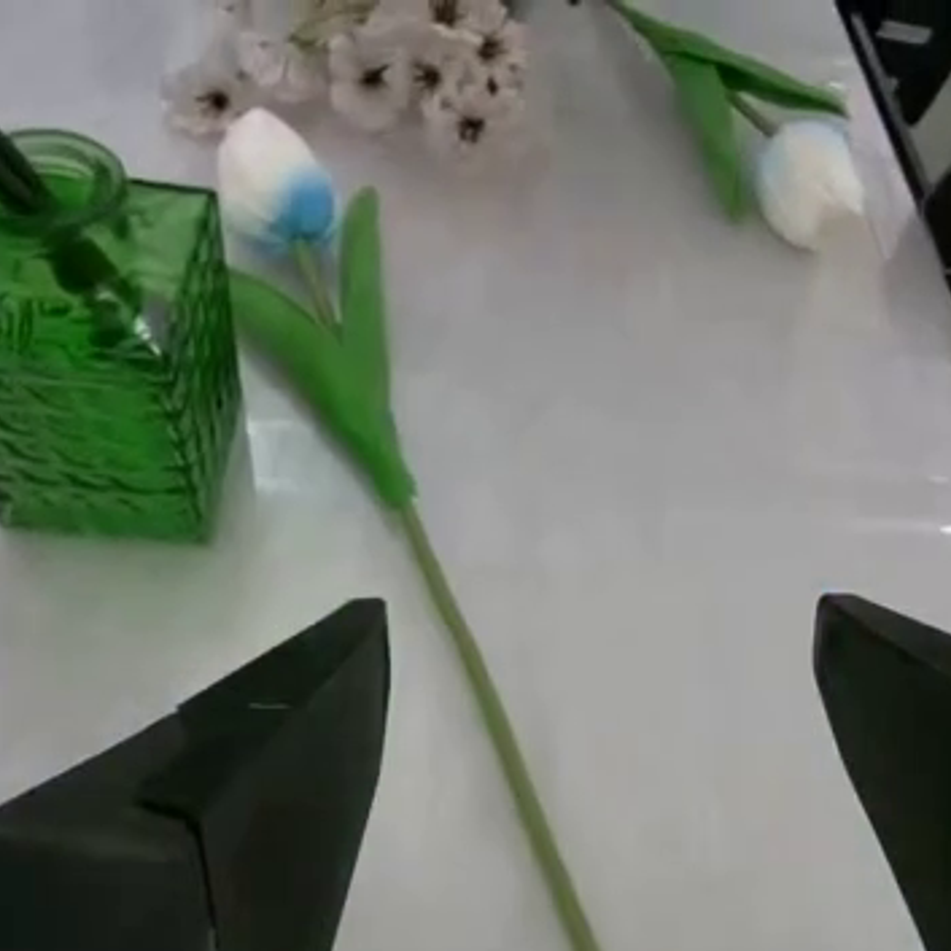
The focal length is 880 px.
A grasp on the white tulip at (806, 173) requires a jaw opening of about 3 cm.
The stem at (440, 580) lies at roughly 23 cm from the camera.
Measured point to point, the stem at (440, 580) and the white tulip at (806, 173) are 21 cm apart.
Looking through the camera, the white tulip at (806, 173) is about 32 cm away.
